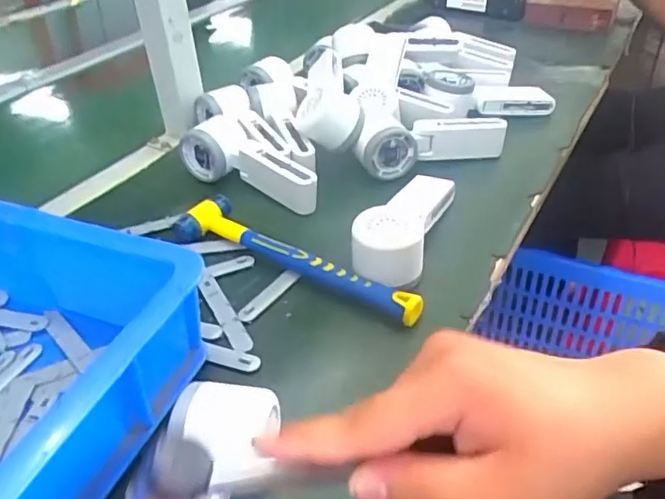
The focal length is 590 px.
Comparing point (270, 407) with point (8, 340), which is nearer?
point (270, 407)

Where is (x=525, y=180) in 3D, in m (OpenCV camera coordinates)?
(0.213, -0.075, 0.644)

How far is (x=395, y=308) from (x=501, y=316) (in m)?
0.736

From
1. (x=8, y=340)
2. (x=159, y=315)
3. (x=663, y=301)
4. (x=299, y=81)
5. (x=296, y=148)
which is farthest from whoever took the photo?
(x=663, y=301)

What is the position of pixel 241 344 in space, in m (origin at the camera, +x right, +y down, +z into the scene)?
(-0.069, 0.072, 0.443)

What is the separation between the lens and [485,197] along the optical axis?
24.81 inches

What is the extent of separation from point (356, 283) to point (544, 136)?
38.6 centimetres

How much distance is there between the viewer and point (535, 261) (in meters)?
1.052

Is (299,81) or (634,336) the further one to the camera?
(634,336)

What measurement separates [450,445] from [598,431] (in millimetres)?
62

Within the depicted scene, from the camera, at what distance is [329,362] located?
0.428 metres

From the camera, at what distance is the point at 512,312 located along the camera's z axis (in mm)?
1112

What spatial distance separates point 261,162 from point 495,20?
0.679 m

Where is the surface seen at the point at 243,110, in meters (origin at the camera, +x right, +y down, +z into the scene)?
(-0.101, -0.157, 0.659)

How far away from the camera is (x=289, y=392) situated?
41.4 cm

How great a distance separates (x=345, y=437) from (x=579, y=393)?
0.347ft

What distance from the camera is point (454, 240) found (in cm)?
64.3

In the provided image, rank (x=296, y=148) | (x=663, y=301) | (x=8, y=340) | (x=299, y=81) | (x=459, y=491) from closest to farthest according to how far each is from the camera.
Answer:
(x=459, y=491) → (x=8, y=340) → (x=296, y=148) → (x=299, y=81) → (x=663, y=301)

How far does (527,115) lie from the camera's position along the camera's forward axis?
2.418ft

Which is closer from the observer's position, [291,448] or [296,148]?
[291,448]

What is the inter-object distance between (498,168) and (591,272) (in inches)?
18.43

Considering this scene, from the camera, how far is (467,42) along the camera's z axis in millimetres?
833

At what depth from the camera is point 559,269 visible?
3.401ft
